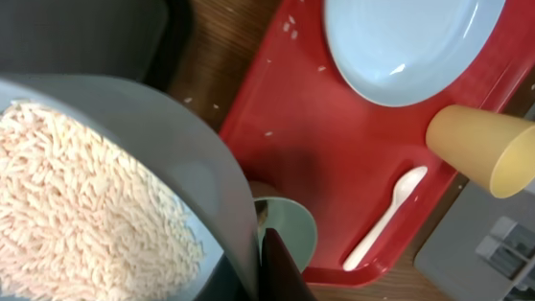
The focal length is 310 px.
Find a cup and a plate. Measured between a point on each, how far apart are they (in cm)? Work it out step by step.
Cup: pixel (496, 146), depth ≈ 26.4 cm
Plate: pixel (413, 11), depth ≈ 26.6 cm
Offset across the image ≈ 13.6 cm
Depth offset = 26.6 − 26.4 = 0.2 cm
Total distance = √(offset across the image² + depth offset²) = √(13.6² + 0.2²) = 13.6 cm
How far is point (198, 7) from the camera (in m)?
0.21
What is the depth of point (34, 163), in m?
0.10
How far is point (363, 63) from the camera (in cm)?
27.0
